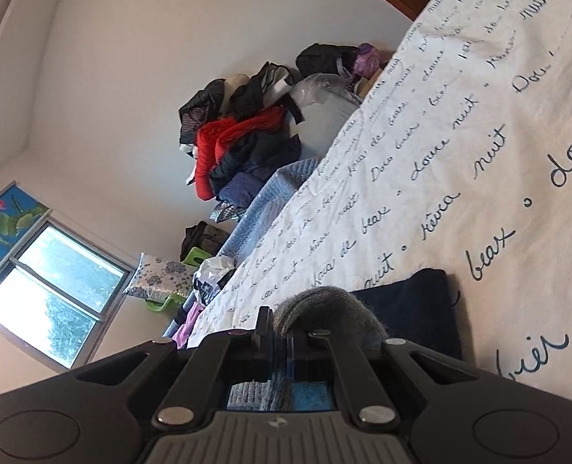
- depth from camera for pixel (x=423, y=237)
- 9.0 inches
- Range to pixel (x=488, y=326)?
- 5.5 inches
- How distant is pixel (x=97, y=14) from pixel (x=167, y=48)?
- 28.0 inches
- Looking at this photo, what's the depth of pixel (x=97, y=14)?
- 76.5 inches
- What's the straight distance from pixel (x=153, y=178) over to pixel (x=274, y=180)?
- 83.0 inches
- Distance of pixel (x=274, y=180) from the lens?
- 38.4 inches
- Please tell me the depth of pixel (x=167, y=48) as seen from the camera.
- 83.0 inches
